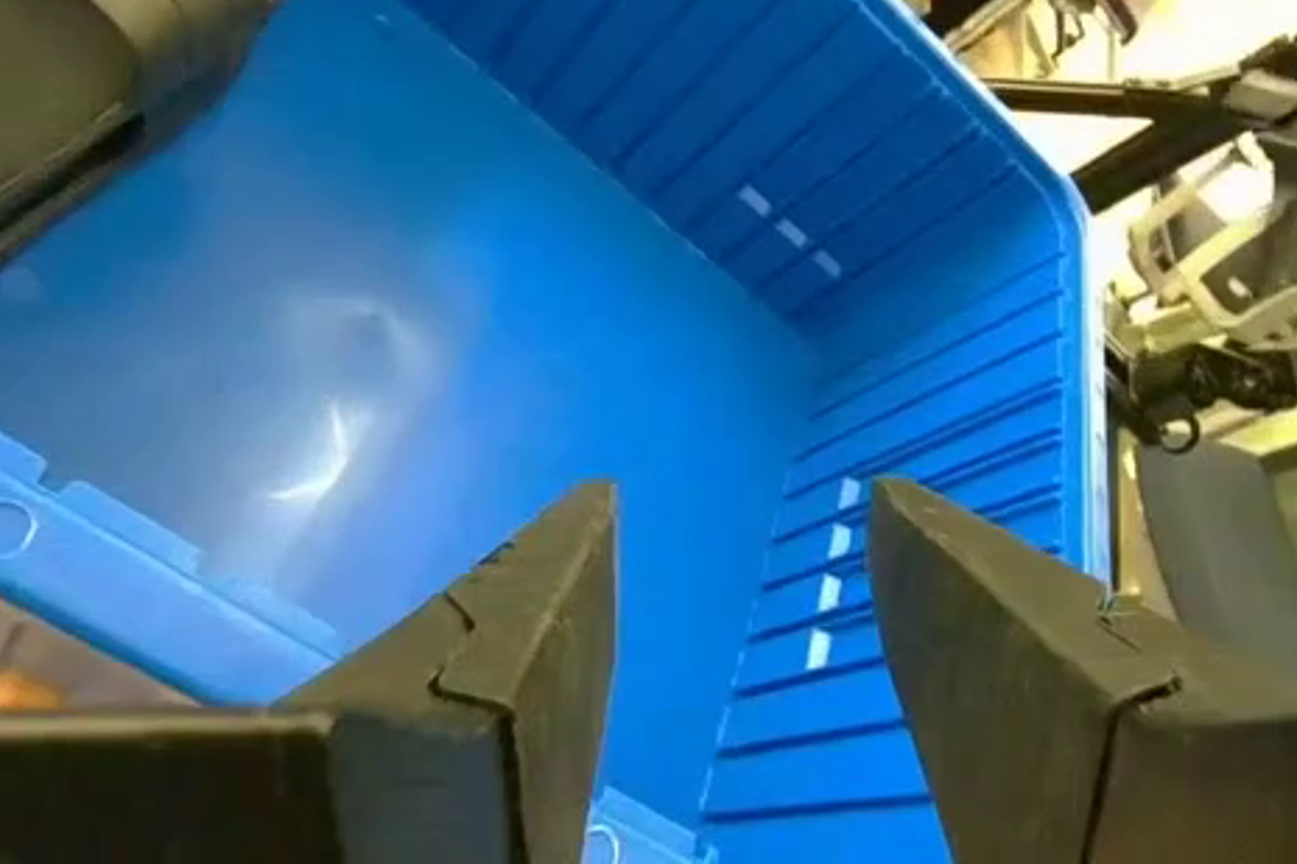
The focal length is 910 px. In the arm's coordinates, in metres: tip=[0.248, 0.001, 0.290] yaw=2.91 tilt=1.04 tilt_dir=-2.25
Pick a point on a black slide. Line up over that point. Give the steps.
Black slide: at (29, 29)
Where the gripper would land: (201, 779)
Error right in the image ≈ -0.126 m
Error up in the image ≈ 0.209 m
Image right, in the arm's axes = (cos(yaw), sin(yaw)) = (cos(2.91), sin(2.91)) = (-0.973, 0.230)
Image up, in the arm's axes = (-sin(yaw), cos(yaw)) = (-0.230, -0.973)
Move = error right · image right + error up · image up = -0.126 · (-0.973, 0.230) + 0.209 · (-0.230, -0.973) = (0.075, -0.232) m
Goal = tip + move = (0.248, 0.001) + (0.075, -0.232) = (0.323, -0.231) m
Distance to move = √(0.075² + (-0.232)²) = 0.244 m
Lined up before moving (within 0.02 m)? 0.244 ≥ 0.02, so no
